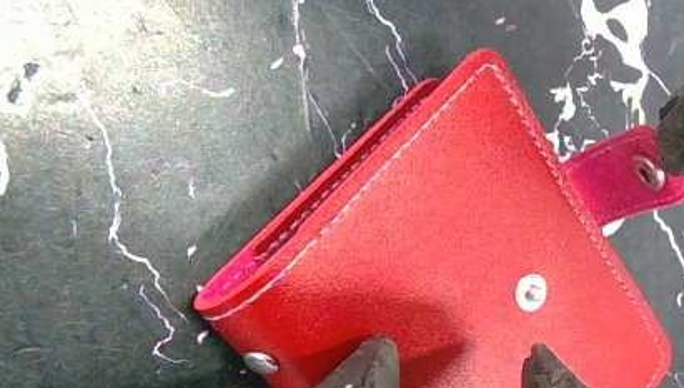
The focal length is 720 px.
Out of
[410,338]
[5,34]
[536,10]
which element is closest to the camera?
[5,34]

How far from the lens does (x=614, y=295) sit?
171 mm

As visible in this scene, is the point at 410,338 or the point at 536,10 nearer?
the point at 410,338

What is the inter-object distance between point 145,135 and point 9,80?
0.072ft

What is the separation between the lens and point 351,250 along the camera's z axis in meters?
0.140

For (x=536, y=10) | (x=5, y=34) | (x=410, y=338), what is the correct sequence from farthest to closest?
(x=536, y=10), (x=410, y=338), (x=5, y=34)

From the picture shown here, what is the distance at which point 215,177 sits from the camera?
143 mm

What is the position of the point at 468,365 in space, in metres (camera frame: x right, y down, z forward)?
(0.028, 0.038, 0.155)

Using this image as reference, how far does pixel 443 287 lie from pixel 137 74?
0.071 metres

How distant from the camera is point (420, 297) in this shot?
0.487ft

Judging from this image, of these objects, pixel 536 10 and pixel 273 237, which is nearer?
pixel 273 237

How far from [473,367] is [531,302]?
0.068ft

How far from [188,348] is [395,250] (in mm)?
44

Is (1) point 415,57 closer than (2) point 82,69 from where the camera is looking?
No

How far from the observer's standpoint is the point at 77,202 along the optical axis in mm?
132

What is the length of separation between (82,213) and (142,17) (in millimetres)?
36

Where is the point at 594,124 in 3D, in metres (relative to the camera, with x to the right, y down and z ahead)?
(0.070, -0.020, 0.193)

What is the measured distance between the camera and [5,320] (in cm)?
12.7

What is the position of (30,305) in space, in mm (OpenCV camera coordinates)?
(-51, 19, 129)

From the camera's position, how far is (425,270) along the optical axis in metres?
0.148

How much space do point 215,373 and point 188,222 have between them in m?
0.030

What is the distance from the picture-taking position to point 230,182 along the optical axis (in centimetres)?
14.5

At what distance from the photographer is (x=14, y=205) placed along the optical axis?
128mm
